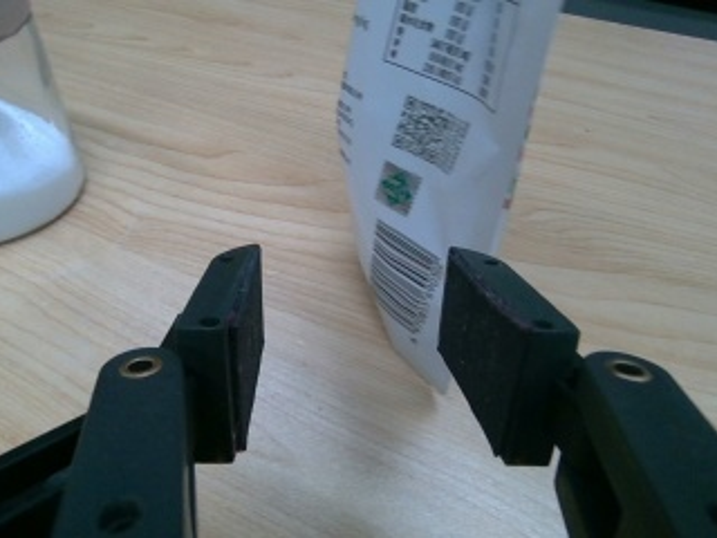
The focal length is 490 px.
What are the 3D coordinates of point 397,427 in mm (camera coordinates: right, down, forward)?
(12, 50, 155)

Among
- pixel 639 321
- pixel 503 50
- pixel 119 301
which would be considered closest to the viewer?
pixel 503 50

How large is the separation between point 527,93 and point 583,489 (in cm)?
7.9

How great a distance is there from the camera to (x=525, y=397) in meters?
0.08

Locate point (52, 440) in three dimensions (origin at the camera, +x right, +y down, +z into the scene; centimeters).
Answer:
(-4.1, 2.3, 6.2)

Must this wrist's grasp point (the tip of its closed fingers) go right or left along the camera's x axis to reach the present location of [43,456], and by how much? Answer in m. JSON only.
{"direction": "left", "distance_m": 0.040}

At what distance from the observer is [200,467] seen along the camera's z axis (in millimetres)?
138

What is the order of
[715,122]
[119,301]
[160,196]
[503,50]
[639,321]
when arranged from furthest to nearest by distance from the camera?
1. [715,122]
2. [160,196]
3. [639,321]
4. [119,301]
5. [503,50]

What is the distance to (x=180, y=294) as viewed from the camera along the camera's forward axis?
0.18m

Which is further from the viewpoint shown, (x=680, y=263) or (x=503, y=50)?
(x=680, y=263)

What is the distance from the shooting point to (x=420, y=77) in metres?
0.13

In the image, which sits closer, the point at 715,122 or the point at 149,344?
the point at 149,344

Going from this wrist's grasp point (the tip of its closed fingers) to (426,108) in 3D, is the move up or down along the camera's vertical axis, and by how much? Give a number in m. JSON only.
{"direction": "up", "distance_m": 0.049}

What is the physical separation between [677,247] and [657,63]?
0.23 meters

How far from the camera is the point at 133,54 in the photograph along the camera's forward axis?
31.9 centimetres

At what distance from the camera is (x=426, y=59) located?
127mm

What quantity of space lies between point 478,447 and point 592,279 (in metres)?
0.10

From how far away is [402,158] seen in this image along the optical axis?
0.14 m

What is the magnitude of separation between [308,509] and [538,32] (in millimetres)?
130

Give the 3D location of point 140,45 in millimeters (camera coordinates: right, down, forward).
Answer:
(-154, -158, 329)

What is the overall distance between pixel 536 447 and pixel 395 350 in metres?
0.09

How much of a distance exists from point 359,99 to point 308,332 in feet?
0.27

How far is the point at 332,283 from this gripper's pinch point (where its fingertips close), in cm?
8.2

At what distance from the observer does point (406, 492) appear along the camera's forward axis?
14.1 cm

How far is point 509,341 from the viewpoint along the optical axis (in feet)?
0.26

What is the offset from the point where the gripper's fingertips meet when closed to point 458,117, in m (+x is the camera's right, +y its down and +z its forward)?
(0.027, -0.045, 0.014)

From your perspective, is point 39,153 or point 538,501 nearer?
point 538,501
